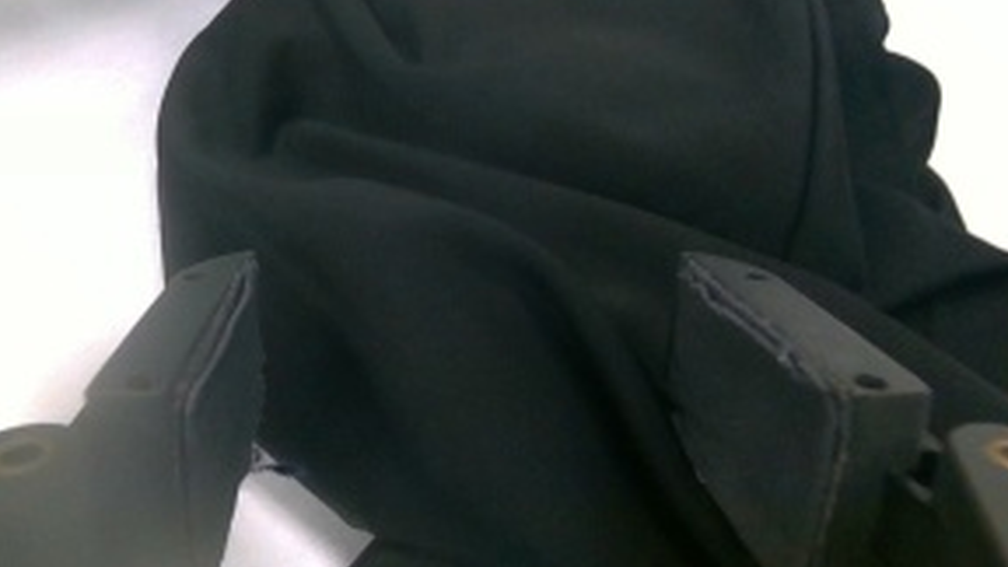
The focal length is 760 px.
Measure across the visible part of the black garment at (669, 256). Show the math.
Real size ≈ 15.6 cm
Endpoints: (169, 259), (1006, 254)
Apparent size = √((1006 - 169)² + (259 - 254)²) = 837 px
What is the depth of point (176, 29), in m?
0.210
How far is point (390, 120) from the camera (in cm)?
17.3
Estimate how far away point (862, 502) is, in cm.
7.0
